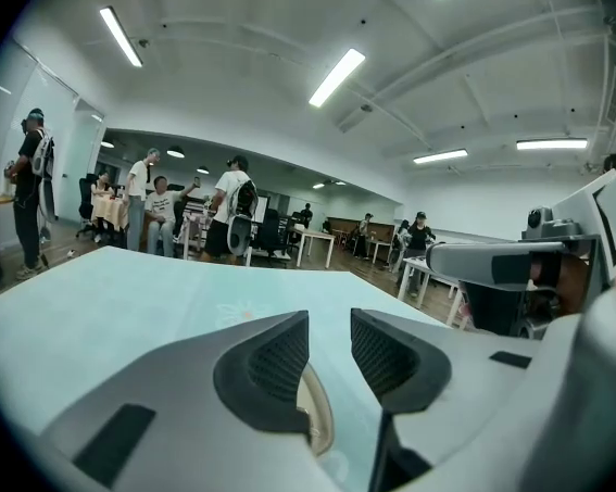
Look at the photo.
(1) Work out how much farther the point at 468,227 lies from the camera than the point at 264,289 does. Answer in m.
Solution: 2.51
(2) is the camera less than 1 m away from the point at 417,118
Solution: No.
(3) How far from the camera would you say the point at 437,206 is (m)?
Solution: 3.79
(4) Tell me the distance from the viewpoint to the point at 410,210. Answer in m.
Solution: 4.57
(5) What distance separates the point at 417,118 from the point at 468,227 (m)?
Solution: 2.98
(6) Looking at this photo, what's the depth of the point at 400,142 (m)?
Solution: 3.26
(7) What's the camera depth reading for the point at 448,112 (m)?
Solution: 1.75
